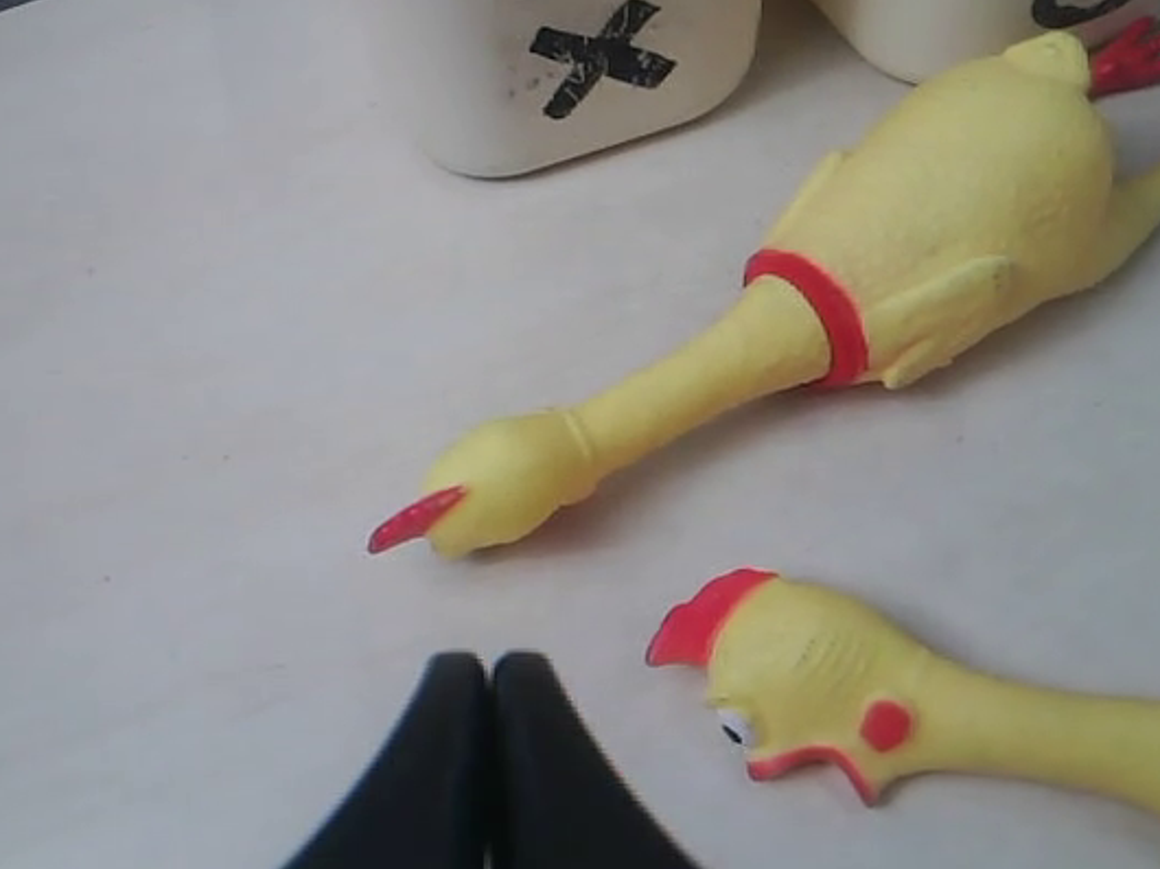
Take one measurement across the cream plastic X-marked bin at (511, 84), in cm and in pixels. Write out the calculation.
Real span ≈ 15.2 cm
Edge pixels: (379, 71), (745, 71)
Span in pixels = 745 − 379 = 366 px
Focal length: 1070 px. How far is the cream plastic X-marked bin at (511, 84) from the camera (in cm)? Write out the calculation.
Depth = focal length × real span ÷ span in pixels = 1070 × 15.2 ÷ 366 = 44.4 cm
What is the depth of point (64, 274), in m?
0.474
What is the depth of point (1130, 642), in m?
0.326
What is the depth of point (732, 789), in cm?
32.0
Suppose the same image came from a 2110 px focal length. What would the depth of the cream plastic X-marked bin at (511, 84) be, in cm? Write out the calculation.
Depth = focal length × real span ÷ span in pixels = 2110 × 15.2 ÷ 366 = 87.6 cm
